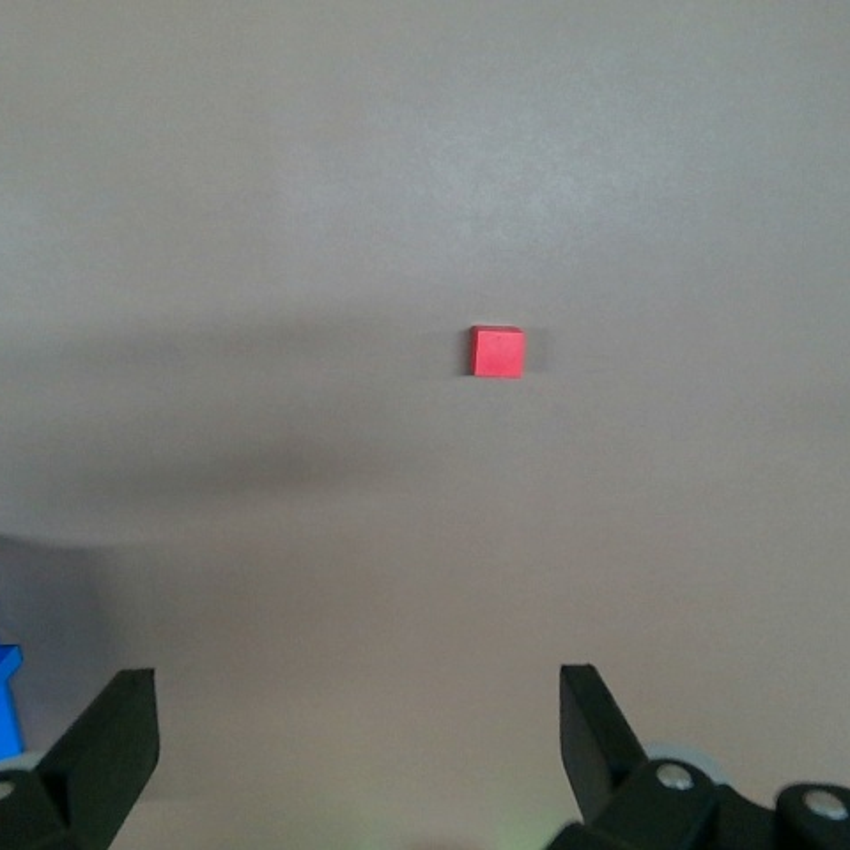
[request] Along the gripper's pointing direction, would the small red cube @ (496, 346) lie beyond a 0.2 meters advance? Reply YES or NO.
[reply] YES.
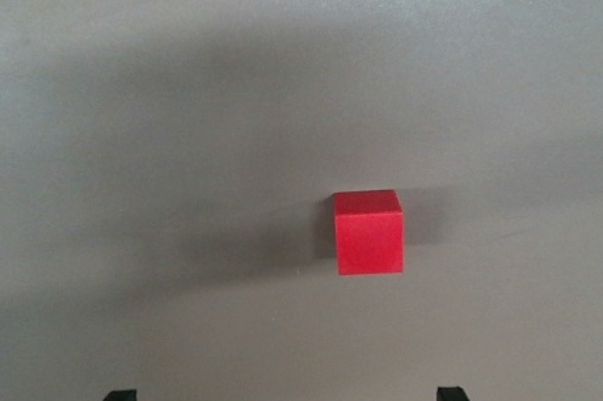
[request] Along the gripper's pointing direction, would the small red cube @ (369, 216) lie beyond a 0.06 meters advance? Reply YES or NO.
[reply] YES.
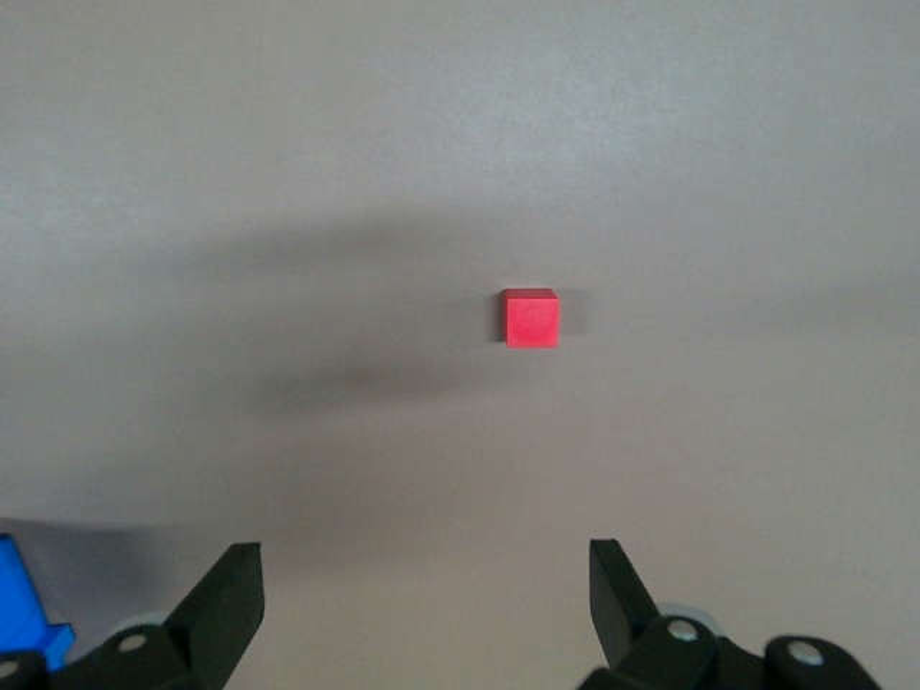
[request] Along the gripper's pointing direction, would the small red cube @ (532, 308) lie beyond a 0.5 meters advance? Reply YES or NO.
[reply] NO.
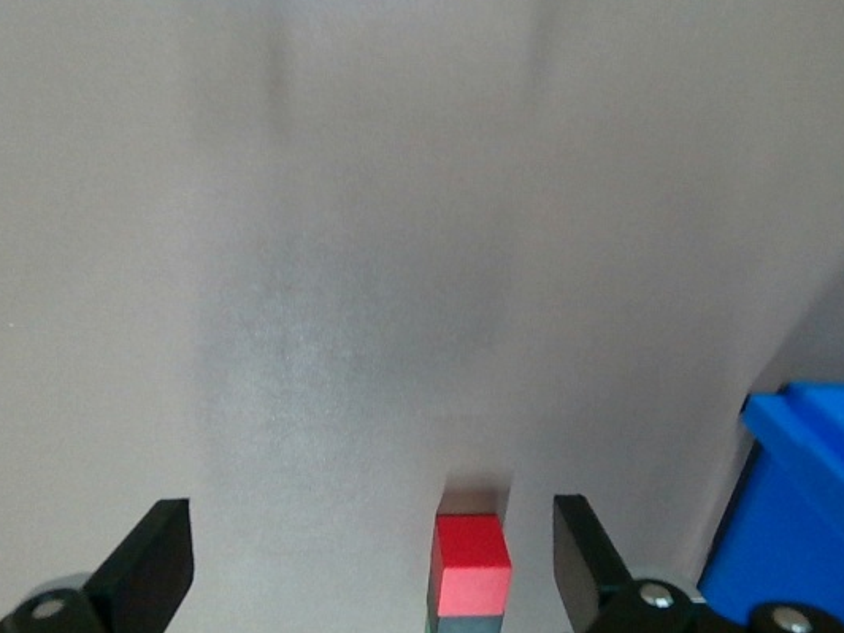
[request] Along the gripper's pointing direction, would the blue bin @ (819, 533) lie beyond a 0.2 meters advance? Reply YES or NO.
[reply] NO.
